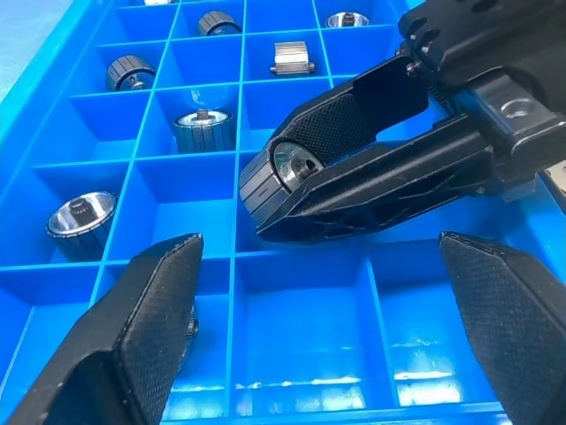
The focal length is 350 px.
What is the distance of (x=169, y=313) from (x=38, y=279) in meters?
0.097

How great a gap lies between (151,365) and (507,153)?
0.315ft

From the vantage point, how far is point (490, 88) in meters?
0.092

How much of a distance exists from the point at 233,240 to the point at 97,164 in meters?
0.080

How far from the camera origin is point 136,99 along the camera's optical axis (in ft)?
0.648

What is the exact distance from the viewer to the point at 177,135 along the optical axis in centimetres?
19.1

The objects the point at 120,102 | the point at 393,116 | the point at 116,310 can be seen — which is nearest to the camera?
the point at 116,310

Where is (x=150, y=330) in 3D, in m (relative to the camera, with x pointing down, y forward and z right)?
(0.023, 0.067, -0.026)

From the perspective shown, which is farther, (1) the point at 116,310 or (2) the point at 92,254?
(2) the point at 92,254

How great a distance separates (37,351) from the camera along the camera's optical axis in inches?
5.68

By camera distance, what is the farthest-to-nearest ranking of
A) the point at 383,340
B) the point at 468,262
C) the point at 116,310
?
the point at 383,340, the point at 468,262, the point at 116,310

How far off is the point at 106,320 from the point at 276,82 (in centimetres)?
16.7

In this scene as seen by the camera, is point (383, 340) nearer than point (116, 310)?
No

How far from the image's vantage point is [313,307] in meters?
0.152

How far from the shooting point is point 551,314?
6.1 centimetres

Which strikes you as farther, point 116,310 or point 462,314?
point 462,314

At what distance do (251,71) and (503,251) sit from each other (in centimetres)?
20.6

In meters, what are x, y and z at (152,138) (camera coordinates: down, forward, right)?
(-0.040, 0.187, -0.070)

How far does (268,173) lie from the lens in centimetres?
12.7

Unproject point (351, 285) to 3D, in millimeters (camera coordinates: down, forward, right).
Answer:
(32, 155, 30)

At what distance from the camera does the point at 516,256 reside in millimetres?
75

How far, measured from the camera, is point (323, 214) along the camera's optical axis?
0.106 meters
